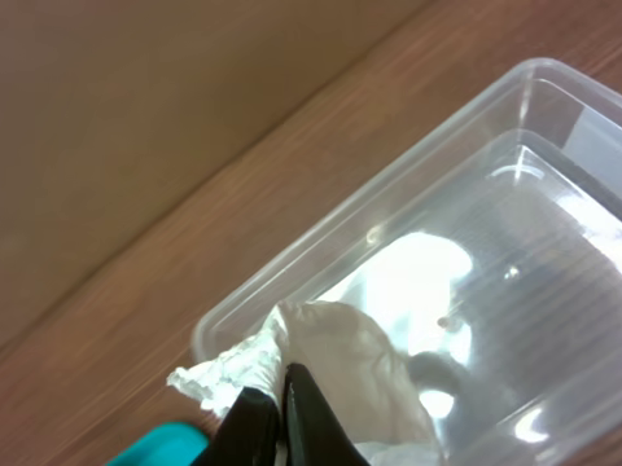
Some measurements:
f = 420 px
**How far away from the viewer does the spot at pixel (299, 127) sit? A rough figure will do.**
45 cm

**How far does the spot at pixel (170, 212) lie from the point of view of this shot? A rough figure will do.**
48 cm

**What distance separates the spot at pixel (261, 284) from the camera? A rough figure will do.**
31 cm

